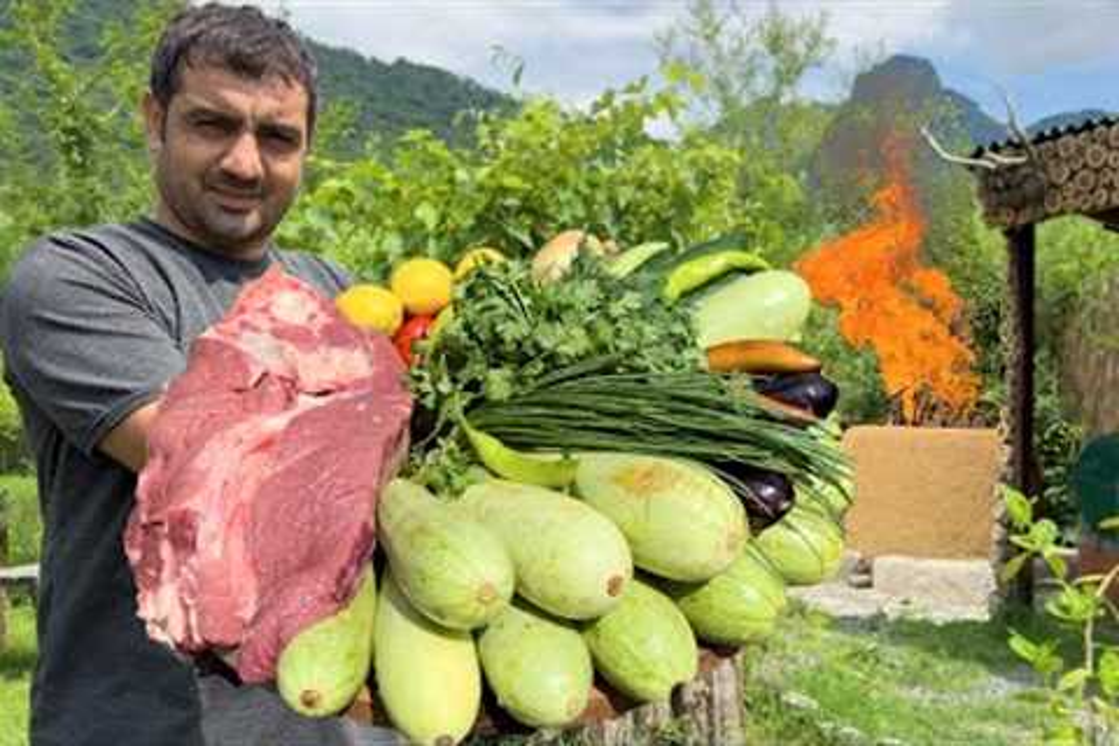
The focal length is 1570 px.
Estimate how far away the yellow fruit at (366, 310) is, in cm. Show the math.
Opposite edges: (336, 297), (403, 320)
True size ~ 8.8 cm
Size in pixels = sqrt((403 - 336)**2 + (320 - 297)**2) = 71 px
Depth = focal length * true size / size in pixels = 1570 * 8.8 / 71 = 194.6 cm
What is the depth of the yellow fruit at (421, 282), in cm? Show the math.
Opposite edges: (388, 284), (454, 284)
True size ~ 8.4 cm
Size in pixels = 454 - 388 = 66 px
Depth = focal length * true size / size in pixels = 1570 * 8.4 / 66 = 199.8 cm
